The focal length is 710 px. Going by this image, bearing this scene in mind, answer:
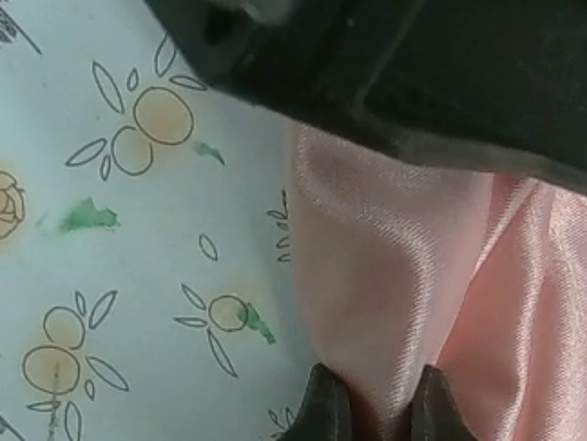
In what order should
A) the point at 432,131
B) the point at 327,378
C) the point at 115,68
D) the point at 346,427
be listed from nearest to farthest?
the point at 432,131, the point at 346,427, the point at 327,378, the point at 115,68

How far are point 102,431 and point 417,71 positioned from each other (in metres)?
0.119

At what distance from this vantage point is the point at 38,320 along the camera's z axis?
0.533 ft

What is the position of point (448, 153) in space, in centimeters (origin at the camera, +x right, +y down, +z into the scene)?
(2.0, -0.8, 9.0)

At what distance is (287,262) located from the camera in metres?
0.153

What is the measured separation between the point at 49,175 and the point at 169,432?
0.061 metres

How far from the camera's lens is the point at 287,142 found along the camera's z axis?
148 mm

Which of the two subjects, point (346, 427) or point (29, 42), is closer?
point (346, 427)

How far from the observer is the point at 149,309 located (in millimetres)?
158

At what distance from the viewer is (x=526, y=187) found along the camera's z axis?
14.2cm

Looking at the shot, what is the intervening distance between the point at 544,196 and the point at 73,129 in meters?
0.099

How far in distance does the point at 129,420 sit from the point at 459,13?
0.390 feet

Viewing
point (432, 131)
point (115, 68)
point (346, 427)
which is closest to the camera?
point (432, 131)

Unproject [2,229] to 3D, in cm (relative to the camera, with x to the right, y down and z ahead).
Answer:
(-6.1, 0.2, 16.2)

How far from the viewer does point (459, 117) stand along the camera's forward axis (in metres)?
0.084

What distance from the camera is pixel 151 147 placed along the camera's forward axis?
0.156 metres

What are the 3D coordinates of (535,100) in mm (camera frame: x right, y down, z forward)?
(32, -16, 91)

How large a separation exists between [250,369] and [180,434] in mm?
22

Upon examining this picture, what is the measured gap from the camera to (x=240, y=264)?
0.154 metres

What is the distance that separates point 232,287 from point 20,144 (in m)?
0.053

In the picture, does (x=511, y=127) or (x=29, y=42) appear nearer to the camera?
(x=511, y=127)

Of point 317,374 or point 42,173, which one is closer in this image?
point 317,374

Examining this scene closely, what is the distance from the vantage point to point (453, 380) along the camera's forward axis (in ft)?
0.476
